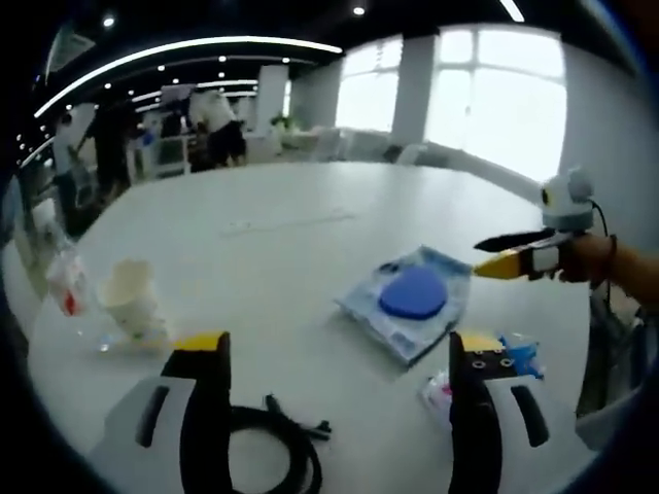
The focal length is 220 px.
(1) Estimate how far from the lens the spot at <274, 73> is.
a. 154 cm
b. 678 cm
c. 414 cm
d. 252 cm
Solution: c. 414 cm
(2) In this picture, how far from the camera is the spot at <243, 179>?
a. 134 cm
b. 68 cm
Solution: b. 68 cm
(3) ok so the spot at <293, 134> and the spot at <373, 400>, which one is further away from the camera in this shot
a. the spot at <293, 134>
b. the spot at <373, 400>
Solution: a. the spot at <293, 134>
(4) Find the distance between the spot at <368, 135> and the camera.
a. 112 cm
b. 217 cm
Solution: b. 217 cm
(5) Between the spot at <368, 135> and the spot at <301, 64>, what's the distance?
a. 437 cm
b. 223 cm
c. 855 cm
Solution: a. 437 cm
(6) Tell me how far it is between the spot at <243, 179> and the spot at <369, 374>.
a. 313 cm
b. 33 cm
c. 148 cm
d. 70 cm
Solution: d. 70 cm
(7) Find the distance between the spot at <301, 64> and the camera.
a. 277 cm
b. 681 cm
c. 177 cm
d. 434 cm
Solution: d. 434 cm
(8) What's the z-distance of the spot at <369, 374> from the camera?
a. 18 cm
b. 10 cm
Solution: a. 18 cm
